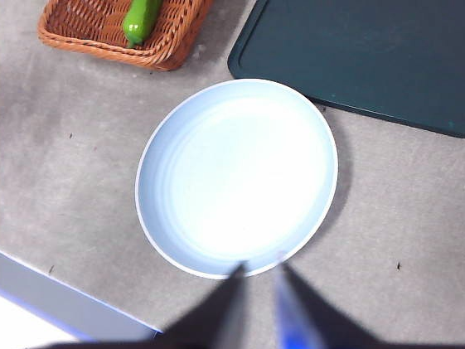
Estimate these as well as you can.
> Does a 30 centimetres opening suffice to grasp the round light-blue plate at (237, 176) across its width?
Yes.
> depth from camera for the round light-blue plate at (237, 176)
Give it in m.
0.377 metres.
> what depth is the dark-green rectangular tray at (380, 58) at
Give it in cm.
37.0 centimetres.
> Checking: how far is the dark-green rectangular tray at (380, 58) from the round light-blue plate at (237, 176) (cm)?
18.3 centimetres.
